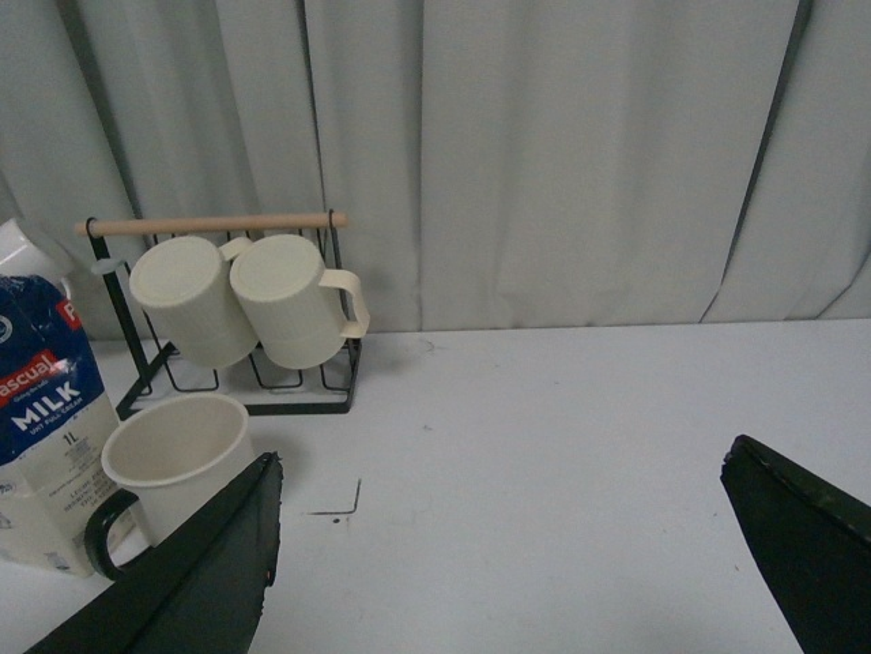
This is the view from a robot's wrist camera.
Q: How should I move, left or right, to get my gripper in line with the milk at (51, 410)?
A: Left.
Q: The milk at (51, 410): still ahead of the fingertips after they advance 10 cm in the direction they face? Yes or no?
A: Yes.
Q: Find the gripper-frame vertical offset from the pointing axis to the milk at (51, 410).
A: Down 13.2 cm.
